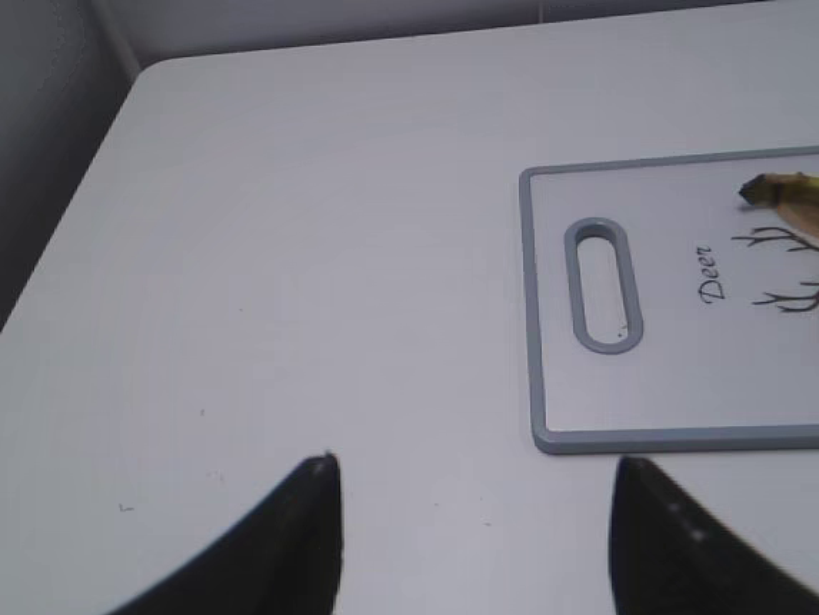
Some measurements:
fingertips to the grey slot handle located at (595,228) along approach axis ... 357mm
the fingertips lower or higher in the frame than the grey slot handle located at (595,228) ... lower
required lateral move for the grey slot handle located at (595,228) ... right
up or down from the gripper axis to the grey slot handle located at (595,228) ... down
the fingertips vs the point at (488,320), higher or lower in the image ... lower
